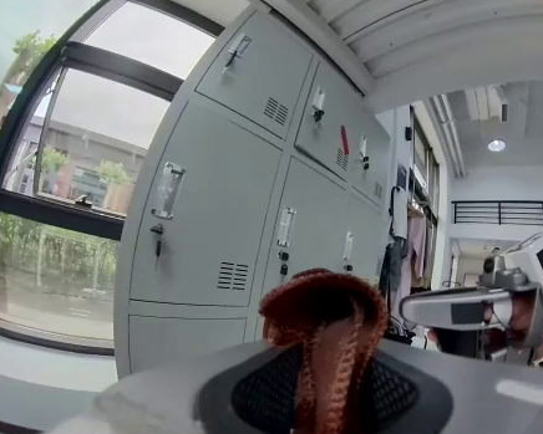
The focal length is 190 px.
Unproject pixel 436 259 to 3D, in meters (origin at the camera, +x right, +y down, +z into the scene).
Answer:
(4.466, 1.089, 3.817)

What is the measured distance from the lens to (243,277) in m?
0.442

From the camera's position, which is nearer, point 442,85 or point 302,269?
point 302,269

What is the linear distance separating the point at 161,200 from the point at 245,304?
298 mm

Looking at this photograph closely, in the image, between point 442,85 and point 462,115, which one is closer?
point 442,85

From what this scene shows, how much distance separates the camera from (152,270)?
1.127ft

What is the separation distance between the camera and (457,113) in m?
2.934

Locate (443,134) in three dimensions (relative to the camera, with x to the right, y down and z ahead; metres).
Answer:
(4.531, -2.452, 3.648)

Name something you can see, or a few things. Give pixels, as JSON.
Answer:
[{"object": "cloth", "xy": [326, 351]}]

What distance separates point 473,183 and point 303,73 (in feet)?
22.398

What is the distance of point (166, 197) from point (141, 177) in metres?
0.061

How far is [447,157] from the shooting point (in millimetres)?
4107

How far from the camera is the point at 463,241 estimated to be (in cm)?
383.4

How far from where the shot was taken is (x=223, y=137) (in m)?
0.430

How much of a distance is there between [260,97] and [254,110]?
0.159ft

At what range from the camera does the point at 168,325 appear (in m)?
0.346

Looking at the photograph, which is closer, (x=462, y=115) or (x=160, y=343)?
(x=160, y=343)

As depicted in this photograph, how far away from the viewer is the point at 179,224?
37.7cm
